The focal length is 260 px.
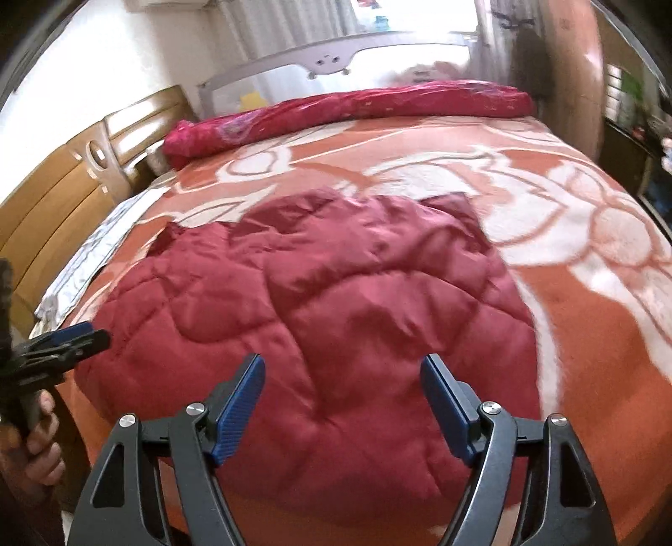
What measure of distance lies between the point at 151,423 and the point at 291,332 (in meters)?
0.11

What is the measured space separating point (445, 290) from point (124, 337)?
0.30m

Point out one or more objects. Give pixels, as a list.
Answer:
- wooden headboard (63, 189)

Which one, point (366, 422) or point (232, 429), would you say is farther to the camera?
point (366, 422)

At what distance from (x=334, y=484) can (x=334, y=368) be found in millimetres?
68

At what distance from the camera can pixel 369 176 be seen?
50.8cm

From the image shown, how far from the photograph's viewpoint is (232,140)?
96.7 centimetres

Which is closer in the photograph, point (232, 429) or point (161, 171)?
point (232, 429)

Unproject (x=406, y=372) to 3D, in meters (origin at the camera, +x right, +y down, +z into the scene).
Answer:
(0.038, 0.048, 0.140)

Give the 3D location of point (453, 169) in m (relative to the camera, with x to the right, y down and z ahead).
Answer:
(0.239, -0.253, 0.473)

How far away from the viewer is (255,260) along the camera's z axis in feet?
0.71

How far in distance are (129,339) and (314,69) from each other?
66.92 inches

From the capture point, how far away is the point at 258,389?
4.10 inches

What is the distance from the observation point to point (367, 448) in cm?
11.5

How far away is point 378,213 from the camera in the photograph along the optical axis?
0.774ft

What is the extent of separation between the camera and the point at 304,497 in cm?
10.4

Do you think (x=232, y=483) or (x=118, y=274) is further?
(x=118, y=274)

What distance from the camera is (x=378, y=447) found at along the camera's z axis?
4.54 inches
